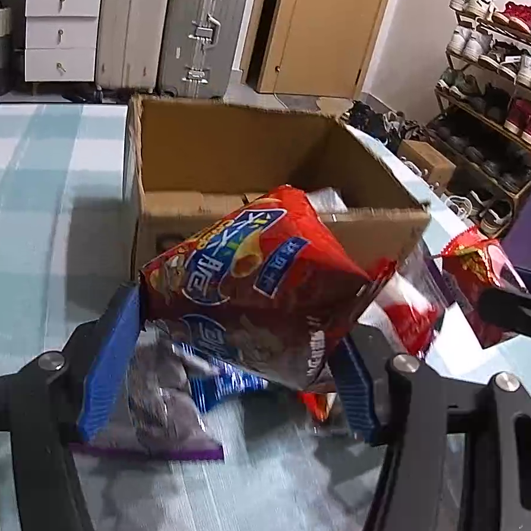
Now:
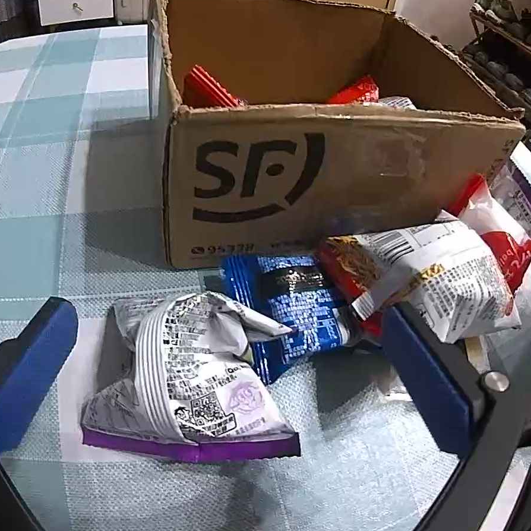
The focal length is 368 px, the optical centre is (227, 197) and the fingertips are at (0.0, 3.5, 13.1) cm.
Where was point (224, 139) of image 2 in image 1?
[177, 233]
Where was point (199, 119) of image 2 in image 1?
[159, 220]
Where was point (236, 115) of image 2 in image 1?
[186, 218]
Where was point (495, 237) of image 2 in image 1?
[398, 309]
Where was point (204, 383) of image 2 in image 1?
[154, 402]
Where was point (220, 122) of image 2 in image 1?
[175, 221]
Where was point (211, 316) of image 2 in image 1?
[161, 357]
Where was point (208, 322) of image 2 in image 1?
[159, 361]
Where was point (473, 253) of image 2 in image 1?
[375, 322]
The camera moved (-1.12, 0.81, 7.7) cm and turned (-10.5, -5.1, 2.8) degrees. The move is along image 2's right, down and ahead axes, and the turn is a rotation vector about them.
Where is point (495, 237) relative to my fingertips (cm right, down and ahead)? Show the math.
Match in image 1: (398, 309)
Lens distortion: too large to triangulate
Estimated depth ≈ 21.6 cm
Right of the camera ≈ 19.7 cm
Down from the camera ≈ 3.0 cm
From the fingertips = (right, down, depth) - fingertips = (19.7, 3.0, 21.6) - (0.0, 3.5, 13.1) = (19.7, -0.5, 8.5) cm
Between the fingers? no
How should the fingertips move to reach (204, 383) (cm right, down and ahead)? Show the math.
Match in image 1: (154, 402)
Lens distortion: too large to triangulate
Estimated depth ≈ 15.3 cm
Right of the camera ≈ -1.0 cm
Down from the camera ≈ 8.5 cm
From the fingertips = (right, down, depth) - fingertips = (-1.0, 8.5, 15.3) - (0.0, 3.5, 13.1) = (-1.0, 5.0, 2.2) cm
Between the fingers? no
